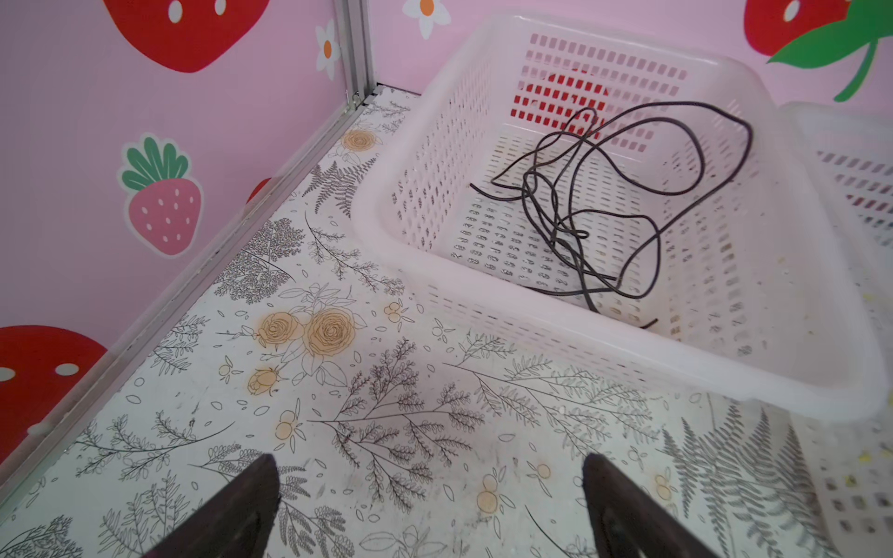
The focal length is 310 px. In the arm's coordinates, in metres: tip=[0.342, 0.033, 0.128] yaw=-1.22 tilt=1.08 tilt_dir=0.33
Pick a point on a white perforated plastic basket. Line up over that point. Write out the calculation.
White perforated plastic basket: pixel (761, 330)
Spot straight below the gripper: (420, 502)
Gap right in the picture ≈ 0.195 m
Gap up in the picture ≈ 0.074 m
Picture right, in the arm's axes = (cos(yaw), sin(yaw)) = (cos(-1.22), sin(-1.22)) = (0.344, -0.939)
Picture up, in the arm's axes = (-sin(yaw), cos(yaw)) = (0.939, 0.344)
Move = gap right * picture right + gap up * picture up = 0.195 * (0.344, -0.939) + 0.074 * (0.939, 0.344) = (0.137, -0.158) m
New position = tip + move = (0.342, 0.033) + (0.137, -0.158) = (0.479, -0.125) m
Distance to move = sqrt(0.137^2 + (-0.158)^2) = 0.209 m
Lined up to begin with (within 0.02 m)? 0.209 >= 0.02, so no
